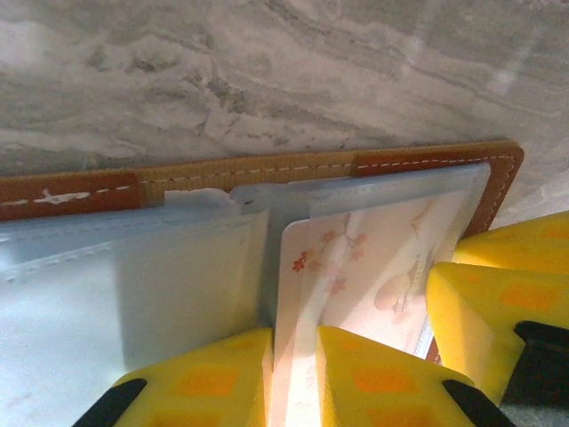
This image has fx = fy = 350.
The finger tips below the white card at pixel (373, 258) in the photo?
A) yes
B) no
A
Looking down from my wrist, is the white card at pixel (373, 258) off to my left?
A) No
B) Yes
A
